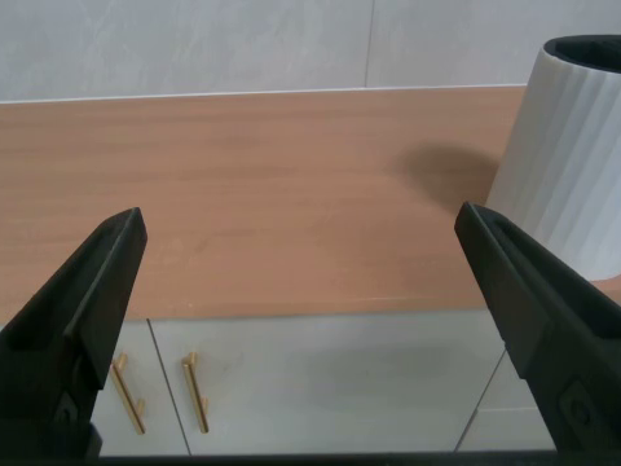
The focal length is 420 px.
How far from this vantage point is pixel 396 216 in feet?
1.74

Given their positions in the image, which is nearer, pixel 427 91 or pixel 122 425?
pixel 122 425

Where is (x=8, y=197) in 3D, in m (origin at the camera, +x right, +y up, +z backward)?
(-0.413, 0.049, -0.537)

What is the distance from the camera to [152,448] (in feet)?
1.91

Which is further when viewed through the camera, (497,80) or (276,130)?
(497,80)

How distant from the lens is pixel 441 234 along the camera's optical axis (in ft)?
1.66

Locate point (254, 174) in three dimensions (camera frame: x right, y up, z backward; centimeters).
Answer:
(-8.3, 8.5, -60.6)

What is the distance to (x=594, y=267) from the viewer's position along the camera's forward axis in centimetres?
44.7

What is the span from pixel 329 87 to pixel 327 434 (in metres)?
0.66

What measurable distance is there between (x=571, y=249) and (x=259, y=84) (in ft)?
2.13

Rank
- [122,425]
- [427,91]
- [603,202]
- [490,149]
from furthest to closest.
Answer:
[427,91], [490,149], [122,425], [603,202]

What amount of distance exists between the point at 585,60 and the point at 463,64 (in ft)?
1.70

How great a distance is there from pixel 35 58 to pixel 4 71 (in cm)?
7.3

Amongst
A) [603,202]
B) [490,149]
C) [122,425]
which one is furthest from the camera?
[490,149]

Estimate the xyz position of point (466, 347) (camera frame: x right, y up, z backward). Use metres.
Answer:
(0.178, -0.132, -0.500)

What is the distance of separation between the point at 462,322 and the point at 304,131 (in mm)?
414

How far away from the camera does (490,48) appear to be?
35.26 inches

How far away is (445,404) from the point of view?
0.59m

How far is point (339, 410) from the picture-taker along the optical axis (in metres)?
0.57

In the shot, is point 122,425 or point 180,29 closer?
point 122,425

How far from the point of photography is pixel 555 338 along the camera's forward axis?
89 mm

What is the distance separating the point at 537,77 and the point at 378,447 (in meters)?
0.53

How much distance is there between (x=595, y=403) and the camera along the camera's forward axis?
7.8 cm
